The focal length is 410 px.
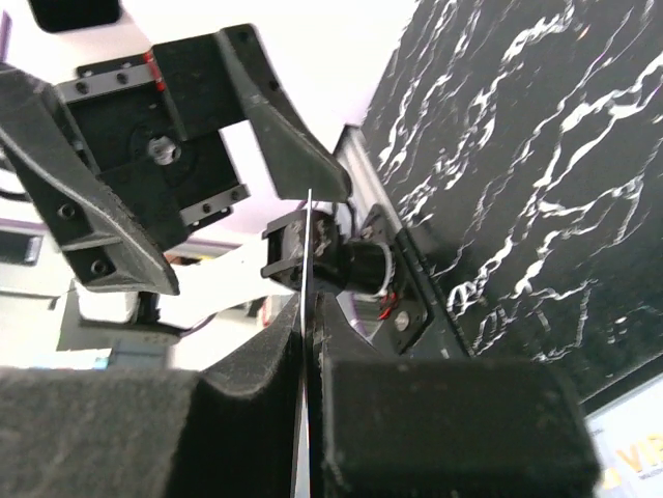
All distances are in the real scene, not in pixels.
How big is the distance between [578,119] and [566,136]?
1.3cm

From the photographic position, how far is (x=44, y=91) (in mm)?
171

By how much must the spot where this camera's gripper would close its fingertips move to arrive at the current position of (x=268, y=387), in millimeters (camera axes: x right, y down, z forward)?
(-1, 3, -89)

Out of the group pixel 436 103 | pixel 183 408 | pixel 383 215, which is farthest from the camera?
pixel 383 215

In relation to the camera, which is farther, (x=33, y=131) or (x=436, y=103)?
(x=436, y=103)

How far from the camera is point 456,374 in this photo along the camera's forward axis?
0.034m

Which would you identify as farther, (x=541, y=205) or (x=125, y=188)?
(x=541, y=205)

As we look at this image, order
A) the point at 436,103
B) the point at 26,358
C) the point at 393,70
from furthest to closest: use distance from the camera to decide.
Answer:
the point at 26,358
the point at 393,70
the point at 436,103

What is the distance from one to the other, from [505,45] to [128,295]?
489mm

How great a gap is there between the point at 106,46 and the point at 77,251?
106 millimetres

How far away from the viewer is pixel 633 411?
8.41 inches

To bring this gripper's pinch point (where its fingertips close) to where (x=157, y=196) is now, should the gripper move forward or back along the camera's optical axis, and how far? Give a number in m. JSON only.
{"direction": "forward", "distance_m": 0.067}

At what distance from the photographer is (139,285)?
177mm

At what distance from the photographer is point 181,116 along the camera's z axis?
0.704 feet

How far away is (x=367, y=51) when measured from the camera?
23.26 inches

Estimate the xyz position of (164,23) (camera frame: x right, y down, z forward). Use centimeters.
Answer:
(-22.0, -30.0, 52.7)

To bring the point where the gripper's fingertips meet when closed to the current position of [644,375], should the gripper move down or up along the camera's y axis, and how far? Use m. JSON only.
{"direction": "down", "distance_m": 0.049}

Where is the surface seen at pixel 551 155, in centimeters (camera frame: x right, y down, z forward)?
(16.2, -7.2, 29.9)

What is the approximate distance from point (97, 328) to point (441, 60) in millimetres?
525

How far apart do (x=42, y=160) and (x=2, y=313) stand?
3.216 meters

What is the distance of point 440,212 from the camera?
414mm

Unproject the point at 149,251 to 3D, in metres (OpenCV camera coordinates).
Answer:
(-0.069, -0.001, 0.154)

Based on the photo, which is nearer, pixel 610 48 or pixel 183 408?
pixel 183 408

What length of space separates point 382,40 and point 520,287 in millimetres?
436

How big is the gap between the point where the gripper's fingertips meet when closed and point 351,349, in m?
0.061

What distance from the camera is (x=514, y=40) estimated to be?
354mm

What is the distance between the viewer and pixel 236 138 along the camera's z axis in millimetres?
656
